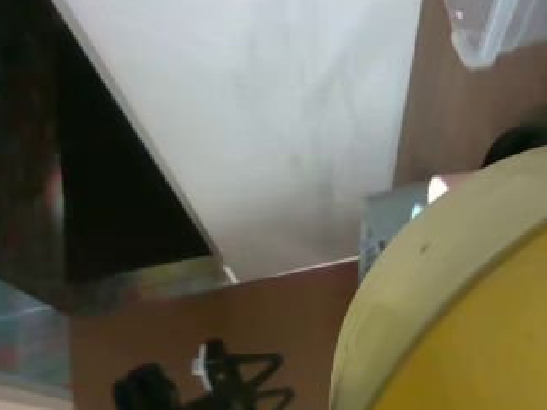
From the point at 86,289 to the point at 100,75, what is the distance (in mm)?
756

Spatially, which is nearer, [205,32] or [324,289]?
[205,32]

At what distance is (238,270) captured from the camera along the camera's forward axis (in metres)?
1.282

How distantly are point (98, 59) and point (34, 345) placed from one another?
125.2 centimetres

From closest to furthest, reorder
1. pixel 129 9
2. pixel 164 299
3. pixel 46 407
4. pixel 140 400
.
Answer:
1. pixel 129 9
2. pixel 140 400
3. pixel 164 299
4. pixel 46 407

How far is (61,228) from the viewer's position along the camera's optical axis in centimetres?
109.4

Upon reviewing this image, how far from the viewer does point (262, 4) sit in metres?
0.607

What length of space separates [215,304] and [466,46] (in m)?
1.189

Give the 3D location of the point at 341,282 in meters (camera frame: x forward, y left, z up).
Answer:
(1.342, -0.172, -0.193)

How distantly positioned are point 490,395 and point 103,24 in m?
0.580

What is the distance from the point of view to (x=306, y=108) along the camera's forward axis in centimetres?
77.8

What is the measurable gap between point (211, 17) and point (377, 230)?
0.313m

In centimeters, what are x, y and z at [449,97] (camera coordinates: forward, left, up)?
(59.9, -19.6, 11.9)

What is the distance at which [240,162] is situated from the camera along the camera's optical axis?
873 millimetres

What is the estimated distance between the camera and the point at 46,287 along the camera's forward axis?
1.312 meters

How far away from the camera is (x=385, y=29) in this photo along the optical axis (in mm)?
662

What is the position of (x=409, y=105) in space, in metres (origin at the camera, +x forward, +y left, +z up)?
(0.784, -0.197, 0.143)

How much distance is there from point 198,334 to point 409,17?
36.84 inches

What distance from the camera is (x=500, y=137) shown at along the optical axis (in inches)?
17.36

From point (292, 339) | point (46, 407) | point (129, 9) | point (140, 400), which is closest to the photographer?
point (129, 9)

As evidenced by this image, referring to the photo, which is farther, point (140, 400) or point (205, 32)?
point (140, 400)

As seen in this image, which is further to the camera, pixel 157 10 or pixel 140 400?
pixel 140 400

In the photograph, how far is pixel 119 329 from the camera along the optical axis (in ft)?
4.480
